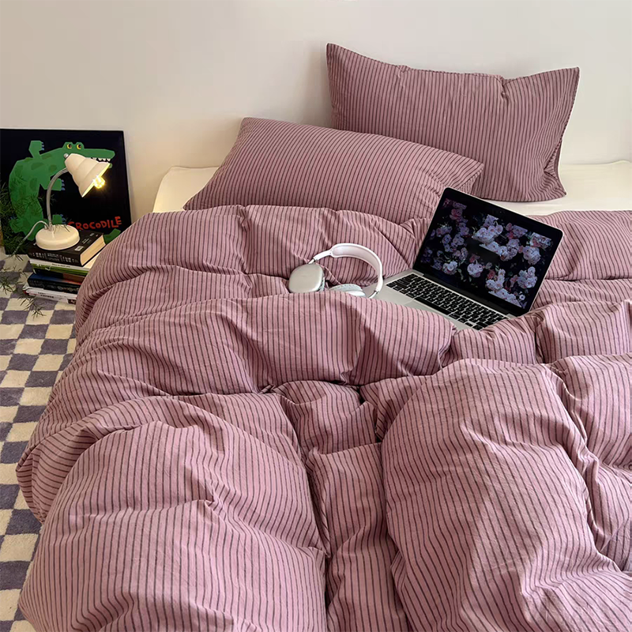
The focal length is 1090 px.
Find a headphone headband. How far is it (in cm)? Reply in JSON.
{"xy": [355, 255], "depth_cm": 228.4}
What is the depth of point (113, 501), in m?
1.631
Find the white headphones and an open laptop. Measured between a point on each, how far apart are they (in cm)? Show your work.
White headphones: pixel (317, 273), depth ≈ 221.6 cm
Open laptop: pixel (476, 263), depth ≈ 228.2 cm
Offset across the image ≈ 33.4 cm
Depth offset = 228.2 − 221.6 = 6.6 cm
Distance = √(offset across the image² + depth offset²) = √(33.4² + 6.6²) = 34.0 cm
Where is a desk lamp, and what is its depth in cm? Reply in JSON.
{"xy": [84, 184], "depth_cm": 269.6}
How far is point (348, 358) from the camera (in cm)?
196.4
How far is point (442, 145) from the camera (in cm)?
272.6
